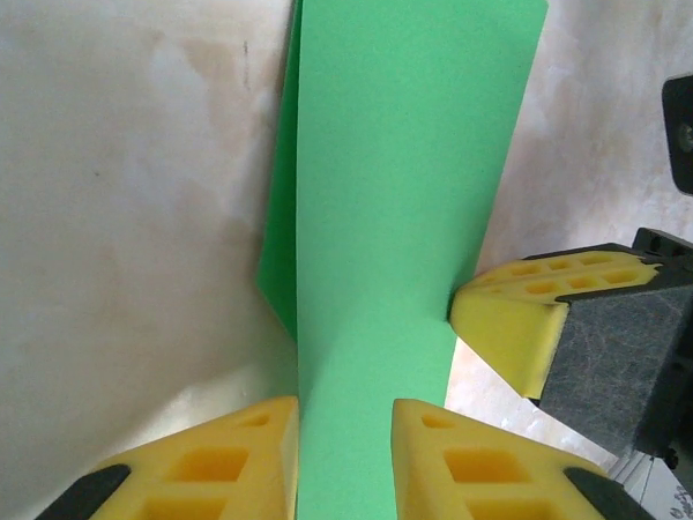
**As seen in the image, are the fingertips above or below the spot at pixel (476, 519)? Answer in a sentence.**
The fingertips appear above the spot at pixel (476, 519) in the image.

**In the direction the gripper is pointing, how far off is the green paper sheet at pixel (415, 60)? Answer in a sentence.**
The axial distance from the jaws to the green paper sheet at pixel (415, 60) is 6.3 centimetres.

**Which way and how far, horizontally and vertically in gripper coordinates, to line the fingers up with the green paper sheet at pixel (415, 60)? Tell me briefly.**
Move 1.8 centimetres to the right and 6.5 centimetres up.

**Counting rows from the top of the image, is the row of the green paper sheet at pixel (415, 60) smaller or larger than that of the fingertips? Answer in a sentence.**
The row number is smaller for the green paper sheet at pixel (415, 60).

